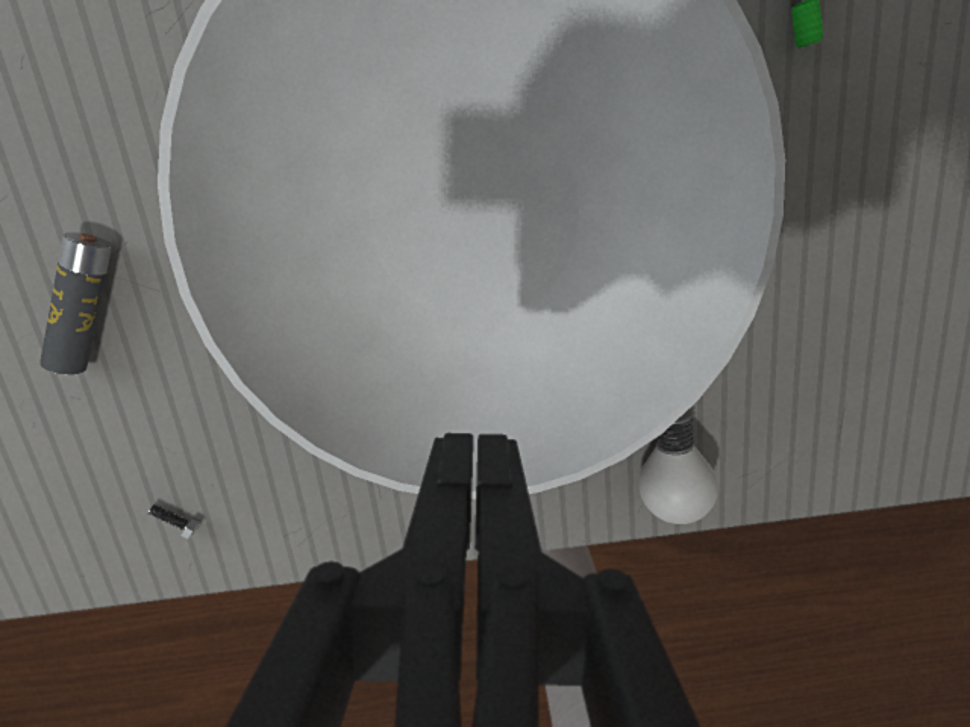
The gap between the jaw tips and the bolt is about 17 cm.
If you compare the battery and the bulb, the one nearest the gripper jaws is the bulb.
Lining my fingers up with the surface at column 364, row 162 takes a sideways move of 4 cm left.
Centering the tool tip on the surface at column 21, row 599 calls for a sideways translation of 20 cm left.
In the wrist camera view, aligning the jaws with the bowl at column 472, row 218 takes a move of 0 cm left and 5 cm up.
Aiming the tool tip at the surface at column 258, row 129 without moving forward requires 7 cm left and 8 cm up.
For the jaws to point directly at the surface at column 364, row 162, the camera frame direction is up.
